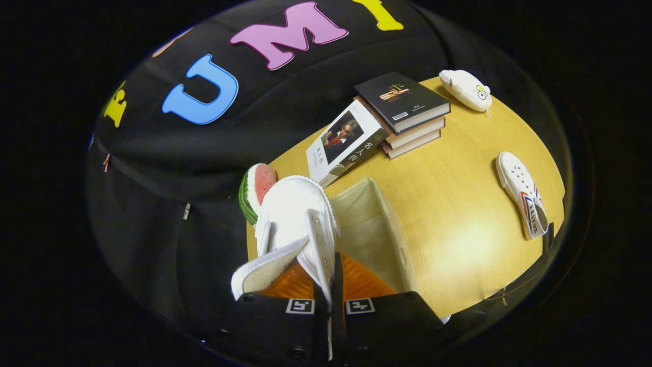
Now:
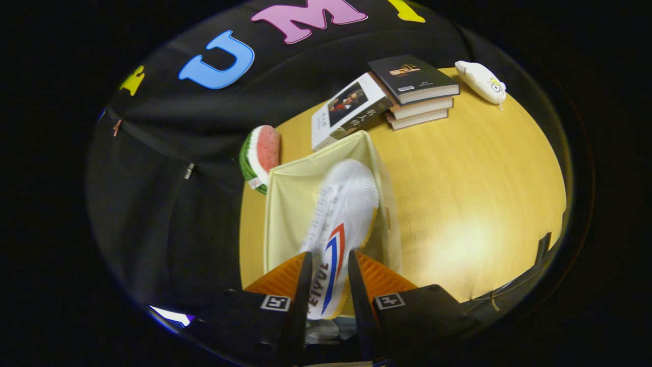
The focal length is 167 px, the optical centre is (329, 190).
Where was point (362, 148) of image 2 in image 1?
[372, 191]
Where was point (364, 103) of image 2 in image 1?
[360, 137]
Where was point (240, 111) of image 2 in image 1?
[232, 148]
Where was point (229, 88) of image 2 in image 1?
[217, 123]
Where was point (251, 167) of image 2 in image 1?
[253, 211]
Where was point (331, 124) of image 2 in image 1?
[328, 160]
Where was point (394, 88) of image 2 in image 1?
[388, 117]
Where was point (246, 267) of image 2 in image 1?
hidden
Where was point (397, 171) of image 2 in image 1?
[401, 200]
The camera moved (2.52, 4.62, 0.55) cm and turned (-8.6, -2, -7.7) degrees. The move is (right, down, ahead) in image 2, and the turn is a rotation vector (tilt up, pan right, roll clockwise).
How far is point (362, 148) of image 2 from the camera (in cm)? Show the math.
In image 1: (372, 191)
Lens distortion: too large to triangulate
Estimated depth ≈ 23.5 cm
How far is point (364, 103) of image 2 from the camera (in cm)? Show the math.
In image 1: (360, 137)
Lens distortion: too large to triangulate
Estimated depth ≈ 33.7 cm
